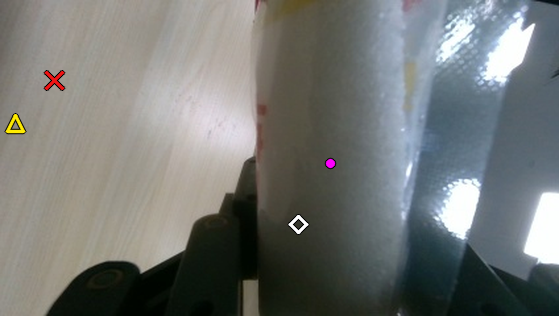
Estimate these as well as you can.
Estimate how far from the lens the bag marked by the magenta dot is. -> 58 mm.
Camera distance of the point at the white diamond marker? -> 64 mm.
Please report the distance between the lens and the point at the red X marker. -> 160 mm.
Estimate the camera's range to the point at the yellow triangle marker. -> 149 mm.
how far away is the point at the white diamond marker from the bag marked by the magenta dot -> 16 mm.
